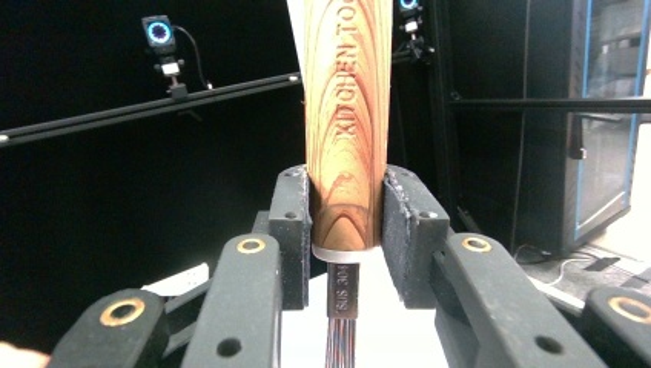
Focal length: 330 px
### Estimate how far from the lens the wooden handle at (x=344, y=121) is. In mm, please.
97 mm

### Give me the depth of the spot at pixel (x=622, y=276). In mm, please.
1308 mm

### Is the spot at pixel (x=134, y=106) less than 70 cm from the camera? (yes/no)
No

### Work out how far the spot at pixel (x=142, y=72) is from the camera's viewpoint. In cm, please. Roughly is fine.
95 cm

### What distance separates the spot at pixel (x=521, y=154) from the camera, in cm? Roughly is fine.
139 cm

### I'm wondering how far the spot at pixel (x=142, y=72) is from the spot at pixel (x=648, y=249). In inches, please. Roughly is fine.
81 in

